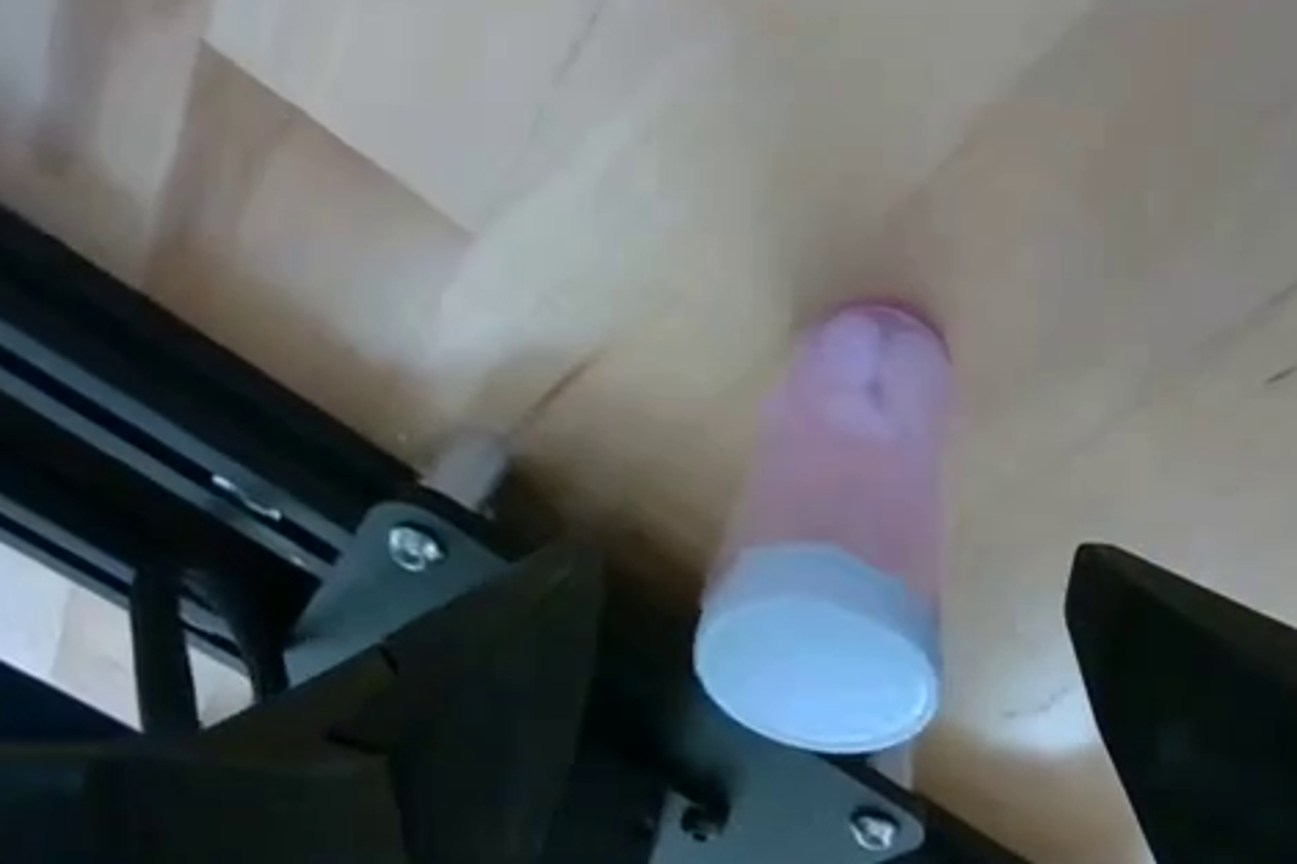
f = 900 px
Operator: teleop here, will the pink-topped bottle @ (820, 603) fit between the pads at 1 cm open? Reply YES or NO.
Robot: NO.
Operator: Give me the depth of the pink-topped bottle @ (820, 603).
Robot: Approximately 9.2 cm.
